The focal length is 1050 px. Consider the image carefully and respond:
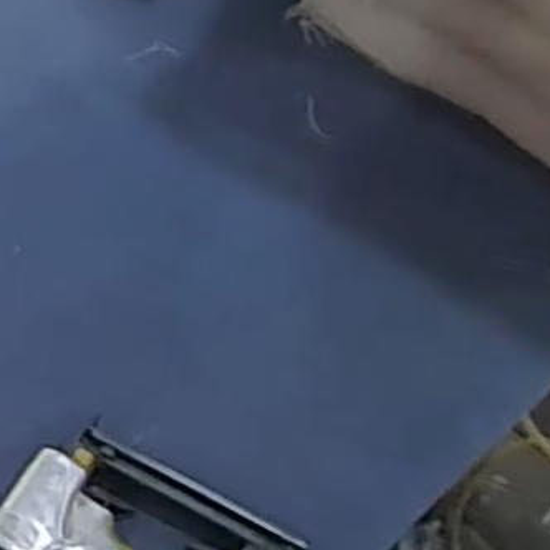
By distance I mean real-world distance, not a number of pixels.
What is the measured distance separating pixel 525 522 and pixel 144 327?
992 millimetres

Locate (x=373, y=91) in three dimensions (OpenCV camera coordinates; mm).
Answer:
(102, -193, 1119)

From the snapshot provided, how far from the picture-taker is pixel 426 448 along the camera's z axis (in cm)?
84.0

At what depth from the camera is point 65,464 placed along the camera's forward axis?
0.732 metres

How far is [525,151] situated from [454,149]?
0.252 feet

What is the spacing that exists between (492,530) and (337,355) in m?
0.857

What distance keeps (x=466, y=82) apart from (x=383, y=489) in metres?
0.437

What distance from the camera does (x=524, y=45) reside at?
1003 millimetres

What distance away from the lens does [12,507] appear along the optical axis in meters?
0.705

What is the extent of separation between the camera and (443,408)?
0.836 metres

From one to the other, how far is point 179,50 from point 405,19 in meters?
0.229

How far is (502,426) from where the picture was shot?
816 millimetres

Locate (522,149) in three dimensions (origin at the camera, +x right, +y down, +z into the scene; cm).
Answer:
(23.7, -12.3, 105.8)

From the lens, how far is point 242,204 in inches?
36.76

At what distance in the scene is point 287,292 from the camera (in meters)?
0.912

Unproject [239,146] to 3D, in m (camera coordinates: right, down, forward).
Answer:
(-0.033, -0.119, 0.978)

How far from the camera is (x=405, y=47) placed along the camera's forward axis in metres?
1.091
